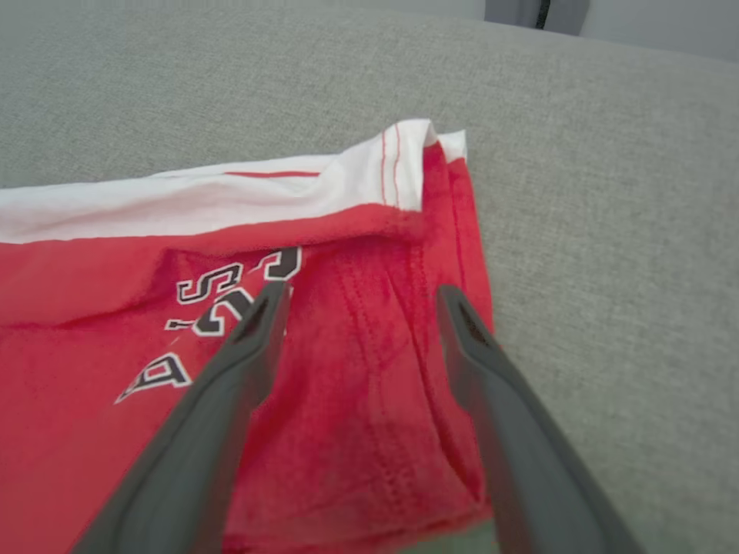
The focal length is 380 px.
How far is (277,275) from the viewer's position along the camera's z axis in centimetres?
12.0

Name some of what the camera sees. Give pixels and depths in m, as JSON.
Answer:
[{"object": "garment", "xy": [29, 346], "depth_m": 0.133}]

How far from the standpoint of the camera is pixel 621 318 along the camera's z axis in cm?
12.2

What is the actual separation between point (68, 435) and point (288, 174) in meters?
0.113

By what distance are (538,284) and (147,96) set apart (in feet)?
0.726

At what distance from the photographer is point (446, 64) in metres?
0.183

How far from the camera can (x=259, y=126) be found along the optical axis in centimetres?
18.0

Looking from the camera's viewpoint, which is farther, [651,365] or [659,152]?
[659,152]

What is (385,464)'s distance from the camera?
0.361 ft

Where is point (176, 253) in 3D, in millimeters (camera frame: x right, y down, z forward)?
(-69, -8, 133)

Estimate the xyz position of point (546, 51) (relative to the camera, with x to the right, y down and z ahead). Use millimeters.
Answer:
(87, -110, 180)

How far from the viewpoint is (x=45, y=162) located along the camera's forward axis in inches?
7.58

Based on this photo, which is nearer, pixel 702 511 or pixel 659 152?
pixel 702 511

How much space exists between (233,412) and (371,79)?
17.0 cm

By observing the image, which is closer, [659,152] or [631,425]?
[631,425]

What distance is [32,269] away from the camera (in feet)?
0.455

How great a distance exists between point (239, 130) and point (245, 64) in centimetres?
5.3

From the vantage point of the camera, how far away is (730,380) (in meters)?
0.111
